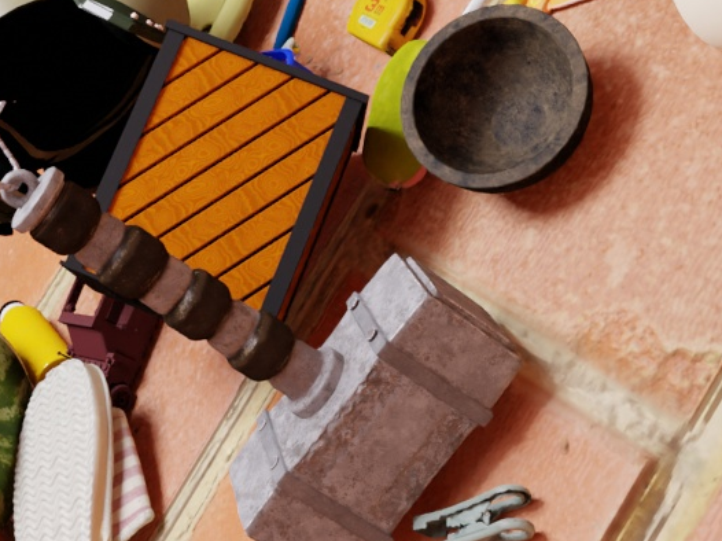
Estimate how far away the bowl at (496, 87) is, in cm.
79.6
